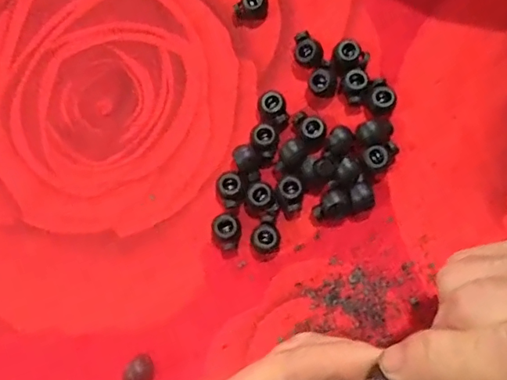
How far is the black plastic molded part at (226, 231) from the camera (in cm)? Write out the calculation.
Edges: (226, 212), (226, 256)
Real size ≈ 2.3 cm
Size in pixels = 256 - 212 = 44 px
Focal length ≈ 520 px
Depth = focal length × real size / size in pixels = 520 × 2.3 / 44 = 27.2 cm
